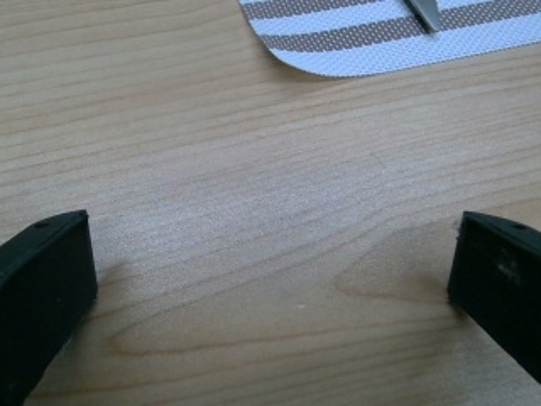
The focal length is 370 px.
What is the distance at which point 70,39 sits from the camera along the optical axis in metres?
0.133

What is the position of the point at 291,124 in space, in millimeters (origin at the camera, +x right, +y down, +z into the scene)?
(7, -26, 123)

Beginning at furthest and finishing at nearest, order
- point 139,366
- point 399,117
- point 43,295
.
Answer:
point 399,117, point 139,366, point 43,295

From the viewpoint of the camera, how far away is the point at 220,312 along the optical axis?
95 mm

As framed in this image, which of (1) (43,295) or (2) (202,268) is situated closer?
(1) (43,295)

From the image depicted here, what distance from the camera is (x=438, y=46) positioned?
144 millimetres

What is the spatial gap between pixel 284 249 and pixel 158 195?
4.1cm

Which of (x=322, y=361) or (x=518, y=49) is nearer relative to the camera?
(x=322, y=361)

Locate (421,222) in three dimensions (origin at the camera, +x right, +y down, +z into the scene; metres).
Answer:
(0.044, 0.006, 0.111)

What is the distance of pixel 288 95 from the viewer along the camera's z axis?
129 mm

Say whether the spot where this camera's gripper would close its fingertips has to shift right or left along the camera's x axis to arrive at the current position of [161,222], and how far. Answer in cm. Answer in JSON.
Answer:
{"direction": "left", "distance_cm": 3.0}

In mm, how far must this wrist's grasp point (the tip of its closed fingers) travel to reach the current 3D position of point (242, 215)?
10

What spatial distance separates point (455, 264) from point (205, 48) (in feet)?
0.358

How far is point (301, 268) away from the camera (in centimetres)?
10.2

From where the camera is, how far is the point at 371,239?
108 millimetres

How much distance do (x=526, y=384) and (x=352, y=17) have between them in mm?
132

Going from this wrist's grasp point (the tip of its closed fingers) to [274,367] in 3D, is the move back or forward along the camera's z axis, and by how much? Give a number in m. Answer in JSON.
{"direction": "back", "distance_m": 0.024}

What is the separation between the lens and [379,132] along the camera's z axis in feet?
0.409

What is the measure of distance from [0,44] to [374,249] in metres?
0.152

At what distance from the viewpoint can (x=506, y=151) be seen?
4.94 inches

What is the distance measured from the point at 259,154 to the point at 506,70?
0.098m

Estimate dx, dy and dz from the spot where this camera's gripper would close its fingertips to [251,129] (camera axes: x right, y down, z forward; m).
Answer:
(-0.005, -0.032, 0.007)

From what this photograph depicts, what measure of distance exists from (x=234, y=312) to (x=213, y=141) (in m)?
0.054

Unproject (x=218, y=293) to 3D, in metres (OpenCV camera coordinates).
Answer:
(-0.014, 0.024, 0.097)

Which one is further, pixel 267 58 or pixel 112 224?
pixel 267 58

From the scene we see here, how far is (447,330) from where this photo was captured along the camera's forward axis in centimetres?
9.8

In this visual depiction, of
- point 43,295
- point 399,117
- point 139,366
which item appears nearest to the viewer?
point 43,295
